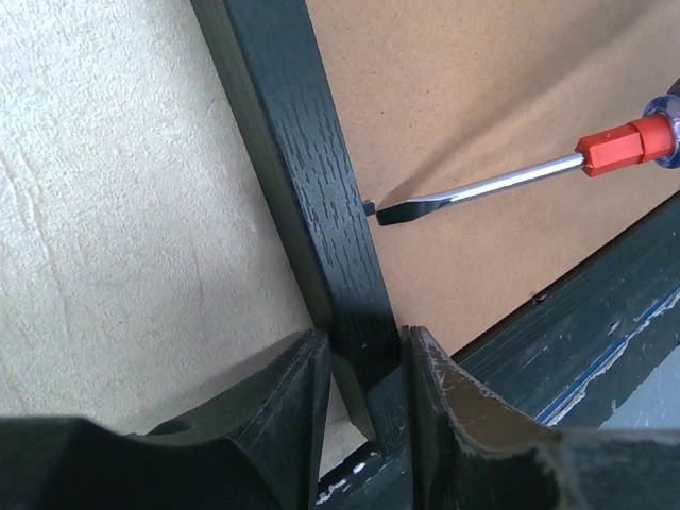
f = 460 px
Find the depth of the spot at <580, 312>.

0.229 m

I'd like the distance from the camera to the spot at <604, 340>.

0.250 m

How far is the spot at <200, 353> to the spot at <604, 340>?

0.225 m

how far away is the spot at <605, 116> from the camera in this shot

0.185 m

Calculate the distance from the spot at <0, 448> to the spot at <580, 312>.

0.247 m

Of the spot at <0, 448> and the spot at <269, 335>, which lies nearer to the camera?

the spot at <0, 448>

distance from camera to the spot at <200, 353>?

0.142 m

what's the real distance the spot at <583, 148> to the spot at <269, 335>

0.111 m

